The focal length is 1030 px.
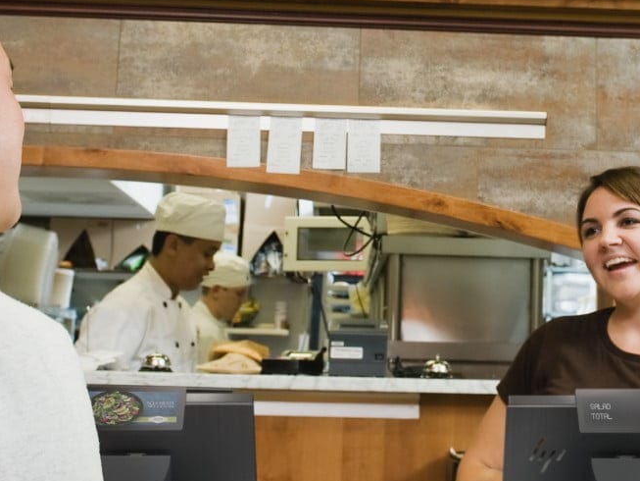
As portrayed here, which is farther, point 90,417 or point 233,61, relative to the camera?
point 233,61

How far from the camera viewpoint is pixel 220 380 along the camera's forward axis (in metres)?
2.74

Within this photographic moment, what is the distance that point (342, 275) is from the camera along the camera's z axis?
21.1ft

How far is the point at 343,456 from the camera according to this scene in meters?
2.83

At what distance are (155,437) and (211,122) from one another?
5.98ft

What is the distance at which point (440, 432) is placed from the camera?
111 inches

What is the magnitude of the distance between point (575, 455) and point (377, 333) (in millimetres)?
1973

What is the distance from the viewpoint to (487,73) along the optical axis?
9.71 ft

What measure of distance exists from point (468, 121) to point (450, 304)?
1701 millimetres

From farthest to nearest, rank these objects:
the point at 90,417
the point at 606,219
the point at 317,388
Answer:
the point at 317,388
the point at 606,219
the point at 90,417

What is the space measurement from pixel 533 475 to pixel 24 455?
79cm

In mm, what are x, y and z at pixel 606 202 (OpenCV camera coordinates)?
(525, -69, 1868)

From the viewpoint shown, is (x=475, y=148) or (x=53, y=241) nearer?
(x=475, y=148)

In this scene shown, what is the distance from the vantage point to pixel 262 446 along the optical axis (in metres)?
2.83

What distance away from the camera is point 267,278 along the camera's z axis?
7.05m

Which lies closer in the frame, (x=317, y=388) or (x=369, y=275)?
(x=317, y=388)

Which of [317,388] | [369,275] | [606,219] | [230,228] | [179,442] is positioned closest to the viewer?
[179,442]

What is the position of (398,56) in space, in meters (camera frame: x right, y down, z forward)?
(0.23, -0.53, 2.96)

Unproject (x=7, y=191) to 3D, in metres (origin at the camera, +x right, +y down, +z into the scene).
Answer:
(-0.24, -0.04, 0.80)

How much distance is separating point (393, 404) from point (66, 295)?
456cm

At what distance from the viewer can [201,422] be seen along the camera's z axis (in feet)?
3.93

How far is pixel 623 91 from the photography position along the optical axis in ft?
9.65

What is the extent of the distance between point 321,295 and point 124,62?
12.4ft
